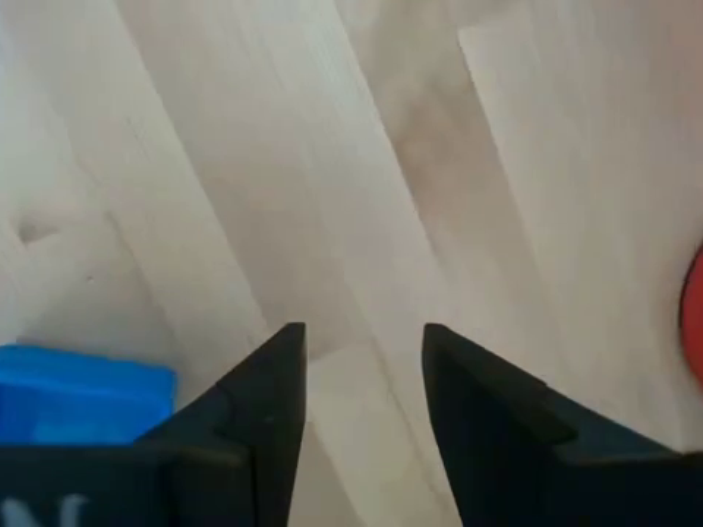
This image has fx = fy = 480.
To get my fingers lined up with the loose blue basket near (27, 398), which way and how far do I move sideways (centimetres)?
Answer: 16.1 left
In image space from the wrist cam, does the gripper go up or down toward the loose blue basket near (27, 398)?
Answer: down
